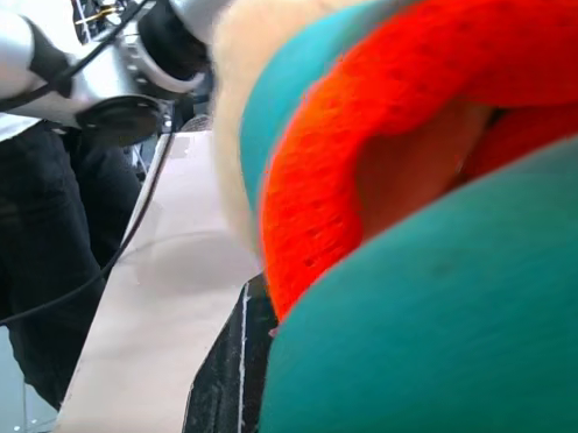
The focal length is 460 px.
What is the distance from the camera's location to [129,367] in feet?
0.99

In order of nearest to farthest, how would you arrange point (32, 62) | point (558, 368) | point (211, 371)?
1. point (558, 368)
2. point (211, 371)
3. point (32, 62)

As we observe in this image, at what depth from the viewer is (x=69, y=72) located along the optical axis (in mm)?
313

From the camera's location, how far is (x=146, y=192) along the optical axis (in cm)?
53.0

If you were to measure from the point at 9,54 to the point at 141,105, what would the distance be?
0.09m

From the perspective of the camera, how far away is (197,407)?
7.0 cm

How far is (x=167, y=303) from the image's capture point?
35.4cm

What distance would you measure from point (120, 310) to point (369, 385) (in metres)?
0.34

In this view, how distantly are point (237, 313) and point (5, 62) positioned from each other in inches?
11.70

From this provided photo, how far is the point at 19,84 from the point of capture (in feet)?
0.97

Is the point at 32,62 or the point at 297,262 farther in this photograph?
the point at 32,62

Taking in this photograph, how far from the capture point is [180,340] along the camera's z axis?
1.054 feet

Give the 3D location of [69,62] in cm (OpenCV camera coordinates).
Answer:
(-15.5, -10.9, 31.8)

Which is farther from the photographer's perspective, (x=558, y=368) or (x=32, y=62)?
(x=32, y=62)

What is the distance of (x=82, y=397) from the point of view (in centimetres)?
28.3

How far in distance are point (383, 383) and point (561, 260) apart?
22mm

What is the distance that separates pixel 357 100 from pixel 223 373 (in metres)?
0.04

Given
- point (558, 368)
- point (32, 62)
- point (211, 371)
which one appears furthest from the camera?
point (32, 62)

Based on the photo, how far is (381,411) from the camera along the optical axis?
0.05 m

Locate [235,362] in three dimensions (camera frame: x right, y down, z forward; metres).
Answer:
(-0.007, 0.021, 0.064)

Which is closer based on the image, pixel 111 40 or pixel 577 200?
pixel 577 200

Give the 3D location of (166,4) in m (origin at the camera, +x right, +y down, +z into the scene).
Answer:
(-0.085, -0.146, 0.314)
